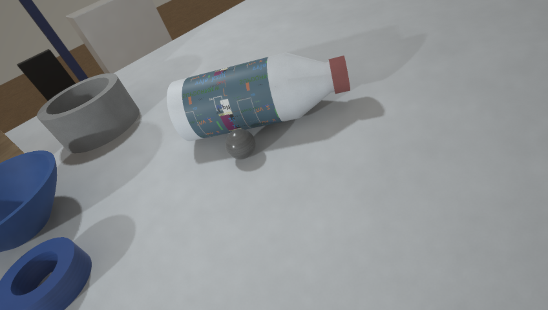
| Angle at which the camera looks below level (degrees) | 39 |
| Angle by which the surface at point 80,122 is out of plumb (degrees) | 0 |
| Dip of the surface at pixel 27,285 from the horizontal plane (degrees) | 90 |
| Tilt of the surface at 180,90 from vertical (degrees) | 67 |
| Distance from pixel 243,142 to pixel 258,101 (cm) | 4 |
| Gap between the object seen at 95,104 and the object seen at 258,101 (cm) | 10 |
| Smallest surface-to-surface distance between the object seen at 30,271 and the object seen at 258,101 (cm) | 12 |
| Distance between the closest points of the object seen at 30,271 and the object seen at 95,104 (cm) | 15 |
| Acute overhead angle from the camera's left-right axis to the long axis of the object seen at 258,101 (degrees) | 3 |
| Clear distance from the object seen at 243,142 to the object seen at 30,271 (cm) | 13 |
